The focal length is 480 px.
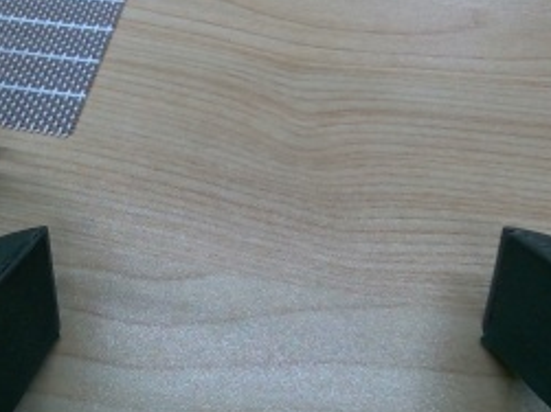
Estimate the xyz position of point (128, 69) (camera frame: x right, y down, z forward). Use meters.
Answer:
(-0.041, -0.038, 0.131)

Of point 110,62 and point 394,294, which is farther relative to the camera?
point 110,62

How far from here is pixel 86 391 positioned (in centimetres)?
9.0

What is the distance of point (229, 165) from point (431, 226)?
0.165ft

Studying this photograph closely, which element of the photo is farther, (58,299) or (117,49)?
(117,49)

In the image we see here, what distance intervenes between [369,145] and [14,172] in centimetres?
9.0

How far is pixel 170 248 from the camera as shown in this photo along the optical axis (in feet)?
0.350

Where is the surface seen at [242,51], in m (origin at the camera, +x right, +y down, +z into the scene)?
(-0.010, -0.044, 0.137)

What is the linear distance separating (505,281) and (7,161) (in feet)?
0.372

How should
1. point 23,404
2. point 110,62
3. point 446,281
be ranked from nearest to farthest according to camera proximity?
1. point 23,404
2. point 446,281
3. point 110,62

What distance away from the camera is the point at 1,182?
0.363 feet

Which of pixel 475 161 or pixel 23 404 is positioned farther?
pixel 475 161

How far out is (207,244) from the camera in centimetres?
10.8

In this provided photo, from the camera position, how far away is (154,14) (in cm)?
14.2

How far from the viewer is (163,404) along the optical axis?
9.1 centimetres

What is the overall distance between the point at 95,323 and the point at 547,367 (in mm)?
83

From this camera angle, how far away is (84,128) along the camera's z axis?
0.120 metres

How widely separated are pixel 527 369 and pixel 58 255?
0.310ft

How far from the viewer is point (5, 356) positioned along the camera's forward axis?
0.066m

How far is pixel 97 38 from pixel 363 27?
0.257ft

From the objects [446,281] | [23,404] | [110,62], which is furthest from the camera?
[110,62]

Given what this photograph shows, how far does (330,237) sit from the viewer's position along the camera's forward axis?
0.367ft

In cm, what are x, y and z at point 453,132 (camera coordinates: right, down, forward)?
(4.6, -1.9, 13.0)
